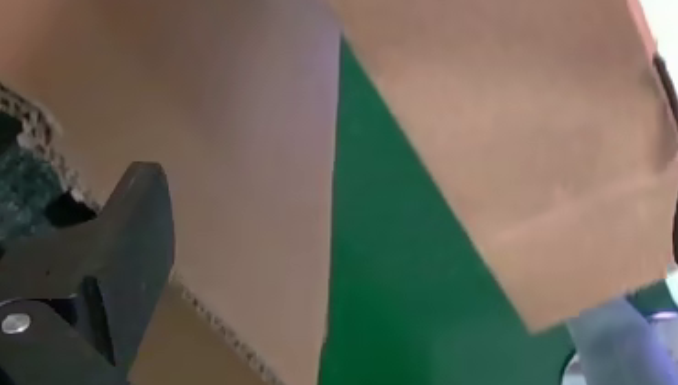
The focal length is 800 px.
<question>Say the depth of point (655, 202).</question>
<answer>184 millimeters.</answer>
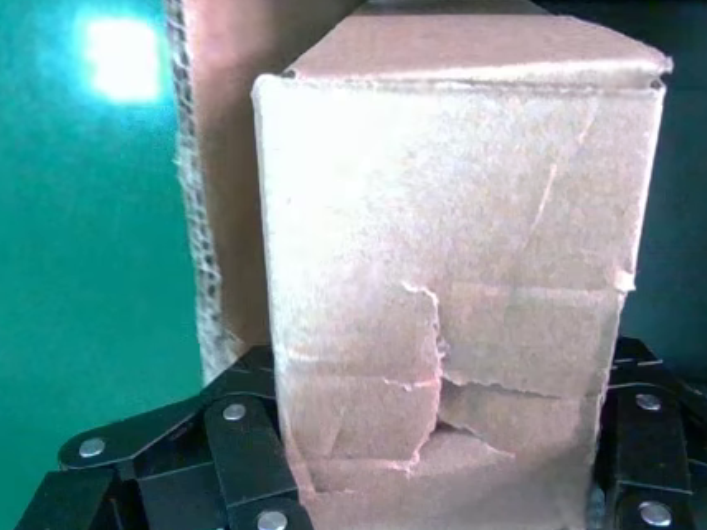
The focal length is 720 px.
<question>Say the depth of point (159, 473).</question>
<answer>118 millimeters.</answer>
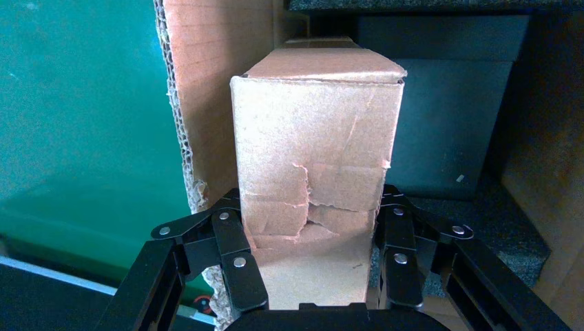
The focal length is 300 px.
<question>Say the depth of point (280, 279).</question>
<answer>141 millimeters.</answer>
